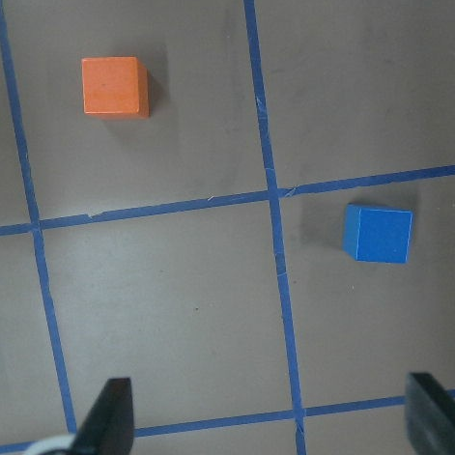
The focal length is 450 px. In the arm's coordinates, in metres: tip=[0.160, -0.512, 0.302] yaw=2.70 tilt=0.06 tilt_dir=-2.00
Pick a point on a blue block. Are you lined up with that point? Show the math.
Blue block: pixel (378, 232)
Where the gripper would land: (245, 263)
Error right in the image: about 0.119 m
Error up in the image: about 0.034 m
Image right, in the arm's axes = (cos(yaw), sin(yaw)) = (cos(2.70), sin(2.70)) = (-0.904, 0.427)
Image up, in the arm's axes = (-sin(yaw), cos(yaw)) = (-0.427, -0.904)
Move = error right * image right + error up * image up = 0.119 * (-0.904, 0.427) + 0.034 * (-0.427, -0.904) = (-0.122, 0.020) m
New position = tip + move = (0.160, -0.512) + (-0.122, 0.020) = (0.038, -0.492) m
Distance to move = sqrt((-0.122)^2 + 0.020^2) = 0.124 m
Lined up (within 0.02 m)? 0.124 >= 0.02, so no
